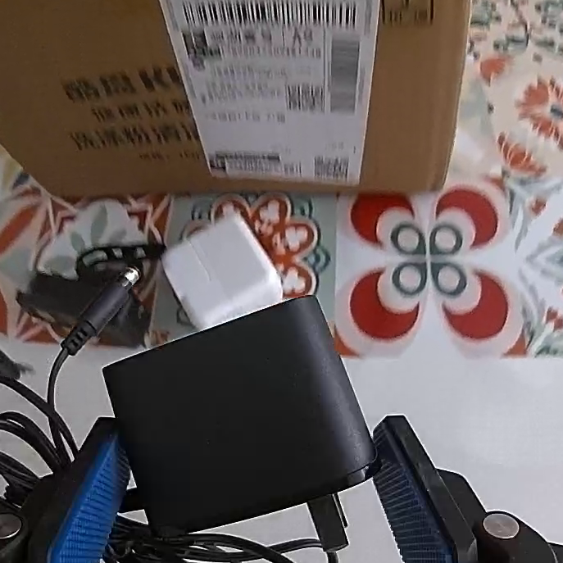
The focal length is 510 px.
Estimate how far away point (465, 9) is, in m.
0.138
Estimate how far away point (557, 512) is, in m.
0.180
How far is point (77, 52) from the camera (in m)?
0.179
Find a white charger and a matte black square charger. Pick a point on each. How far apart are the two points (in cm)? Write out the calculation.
White charger: at (222, 276), depth: about 22.6 cm
Matte black square charger: at (240, 420), depth: about 10.1 cm
Offset across the image: about 3.6 cm
Depth offset = 22.6 - 10.1 = 12.5 cm
Distance = sqrt(offset across the image^2 + depth offset^2) = sqrt(3.6^2 + 12.5^2) = 13.0 cm
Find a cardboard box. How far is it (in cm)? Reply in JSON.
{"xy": [44, 28], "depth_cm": 16.8}
